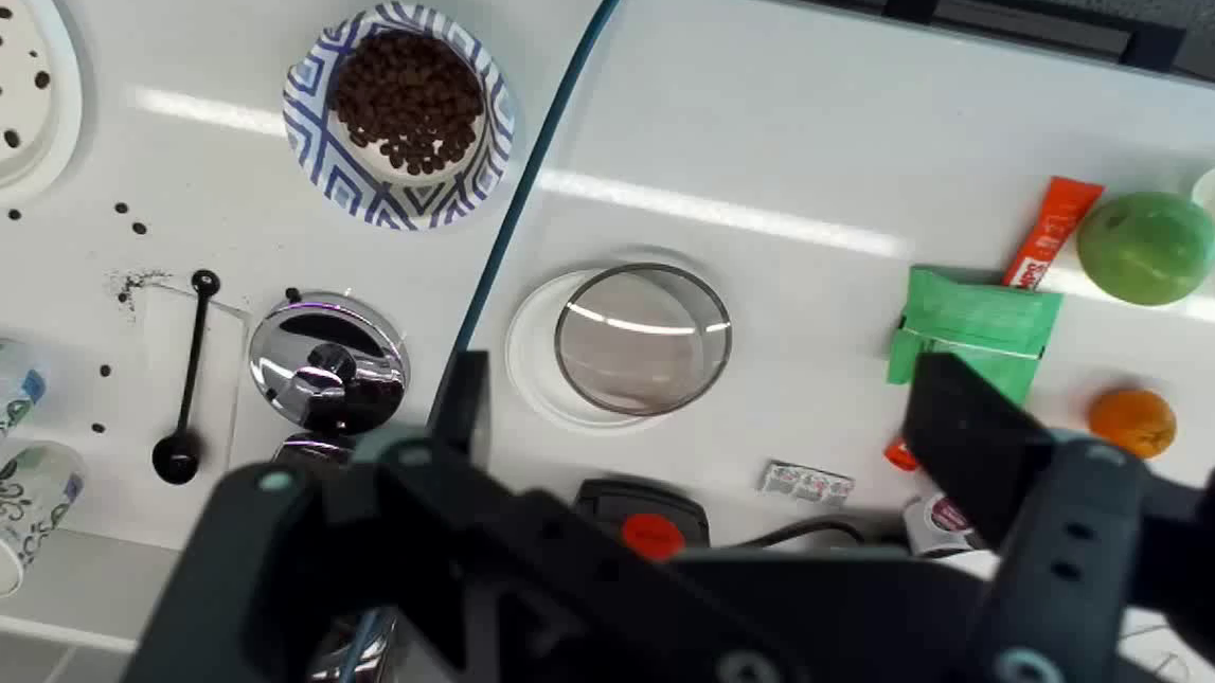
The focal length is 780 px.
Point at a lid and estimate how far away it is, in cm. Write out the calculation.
Pixel: (643, 326)
Edge pixels: (555, 339), (730, 339)
Size in pixels = 730 − 555 = 175 px
True size ≈ 13.3 cm
Distance = focal length × true size / size in pixels = 780 × 13.3 / 175 = 59.3 cm
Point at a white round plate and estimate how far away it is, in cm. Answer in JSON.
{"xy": [7, 123], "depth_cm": 56.2}
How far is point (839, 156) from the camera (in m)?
0.528
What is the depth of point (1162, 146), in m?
0.506
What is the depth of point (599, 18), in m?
0.481
